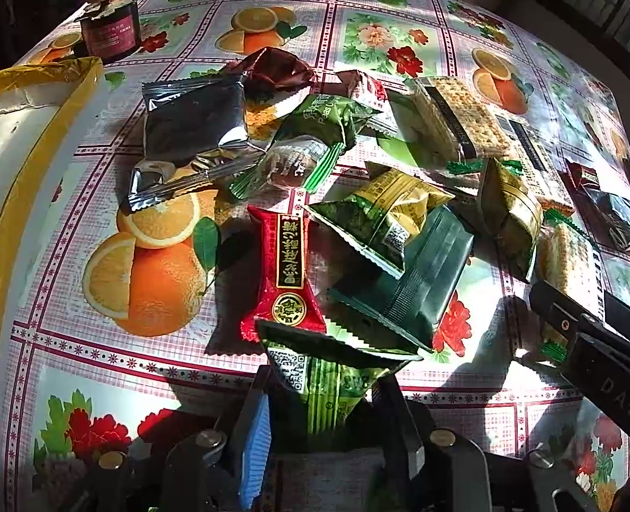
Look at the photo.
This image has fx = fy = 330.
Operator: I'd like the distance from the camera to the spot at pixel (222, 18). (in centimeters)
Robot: 27.2 centimeters from the camera.
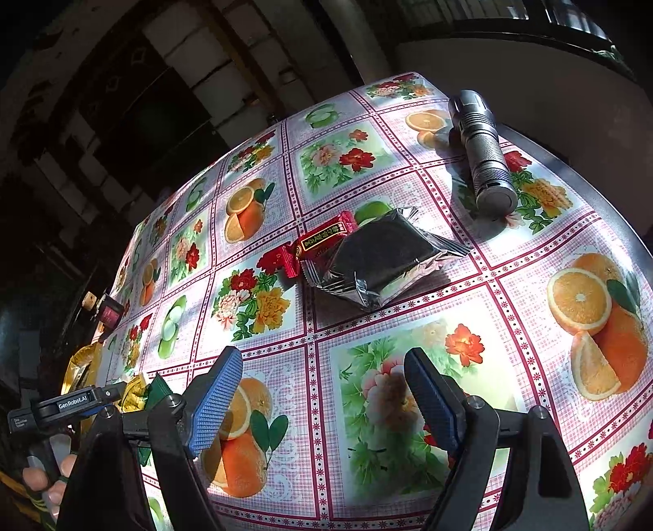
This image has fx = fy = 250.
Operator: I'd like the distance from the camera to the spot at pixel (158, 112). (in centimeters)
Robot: 150.3 centimeters from the camera.
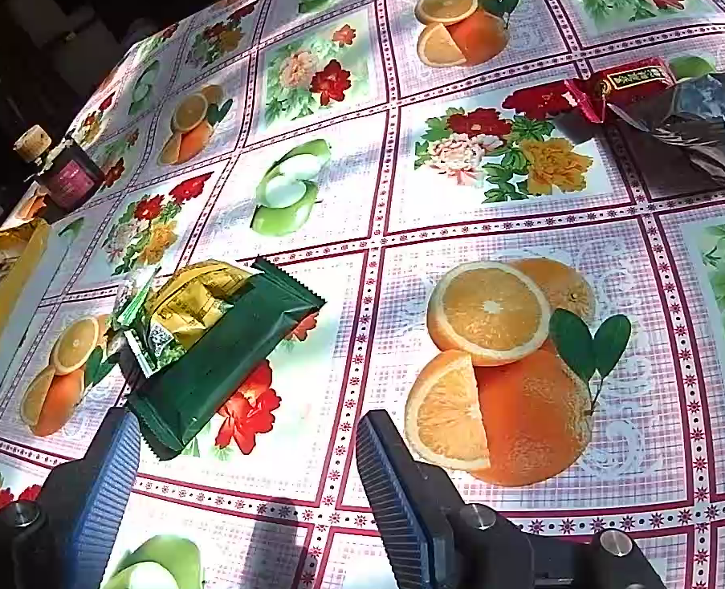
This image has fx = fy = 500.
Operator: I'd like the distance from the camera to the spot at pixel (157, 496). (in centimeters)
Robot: 18.0 centimeters from the camera.
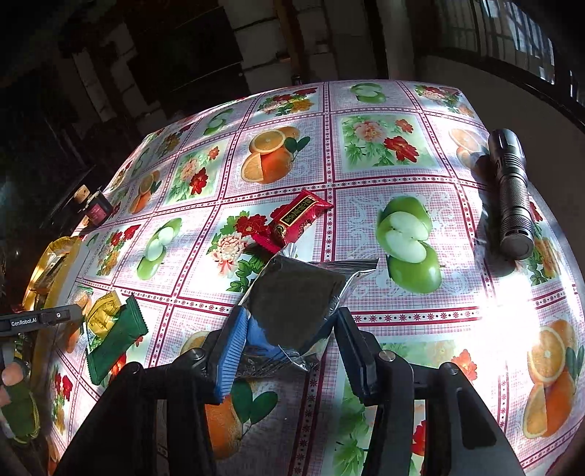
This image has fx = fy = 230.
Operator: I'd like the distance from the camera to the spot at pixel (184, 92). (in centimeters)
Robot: 177.3 centimeters from the camera.
